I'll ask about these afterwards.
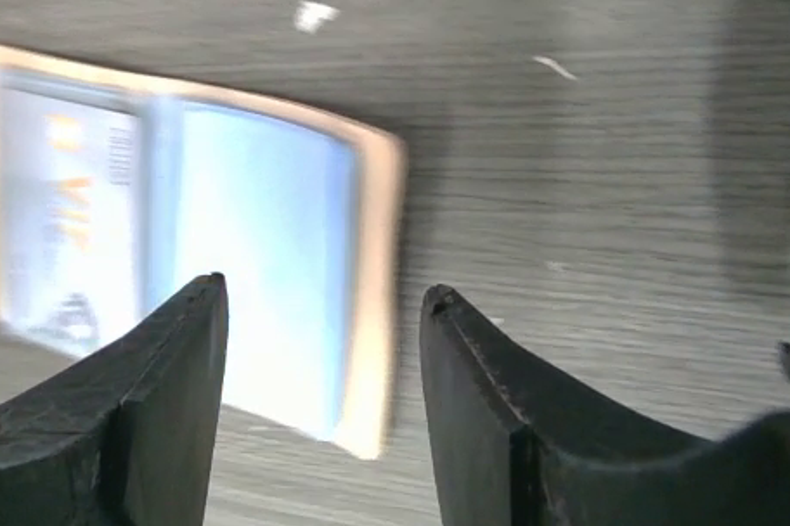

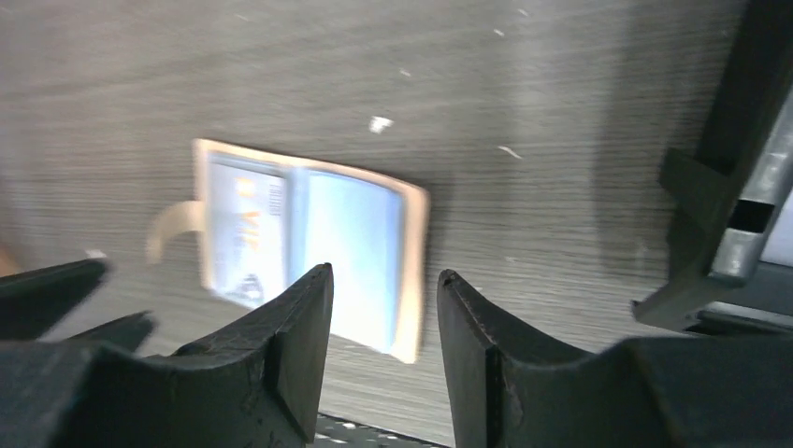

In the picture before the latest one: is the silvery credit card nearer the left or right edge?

Left.

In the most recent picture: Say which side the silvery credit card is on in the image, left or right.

Left.

